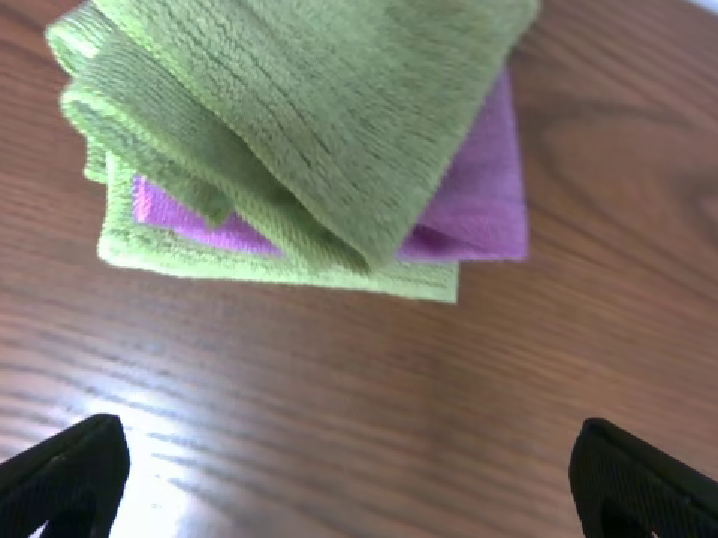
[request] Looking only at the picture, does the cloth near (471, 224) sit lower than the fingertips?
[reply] No.
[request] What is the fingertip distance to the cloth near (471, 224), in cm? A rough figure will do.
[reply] 13cm in a straight line.
